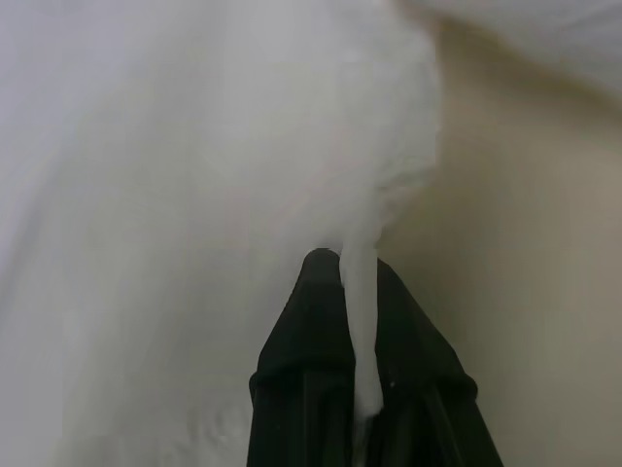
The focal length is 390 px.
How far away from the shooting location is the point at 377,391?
5.9cm

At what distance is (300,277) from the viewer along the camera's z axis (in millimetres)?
74

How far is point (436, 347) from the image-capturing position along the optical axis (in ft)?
0.204

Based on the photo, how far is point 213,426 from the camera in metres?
0.085

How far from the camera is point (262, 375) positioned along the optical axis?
0.061 meters
